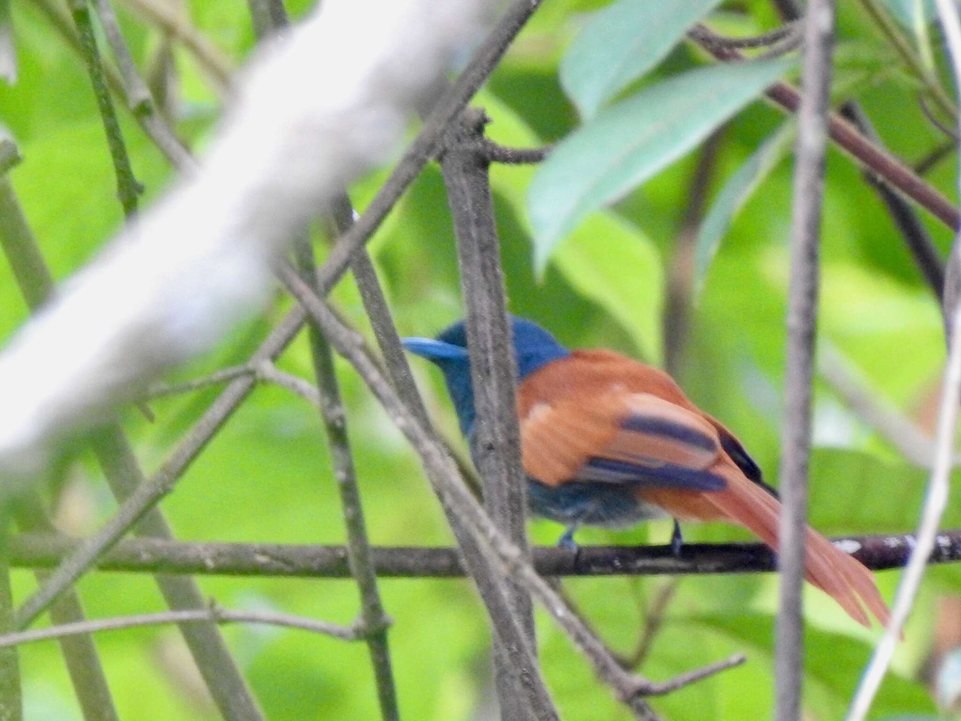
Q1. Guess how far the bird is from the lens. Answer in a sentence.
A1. The bird has a depth from the camera of 62.9 cm.

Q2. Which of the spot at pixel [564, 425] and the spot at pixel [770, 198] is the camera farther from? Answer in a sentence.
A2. Measured from the camera, the farther of the spot at pixel [564, 425] and the spot at pixel [770, 198] is the spot at pixel [770, 198].

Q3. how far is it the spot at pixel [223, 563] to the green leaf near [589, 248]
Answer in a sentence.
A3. As the crow flies, the spot at pixel [223, 563] to the green leaf near [589, 248] is 20.9 cm.

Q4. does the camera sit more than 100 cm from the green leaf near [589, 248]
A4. No

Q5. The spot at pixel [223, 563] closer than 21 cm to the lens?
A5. No

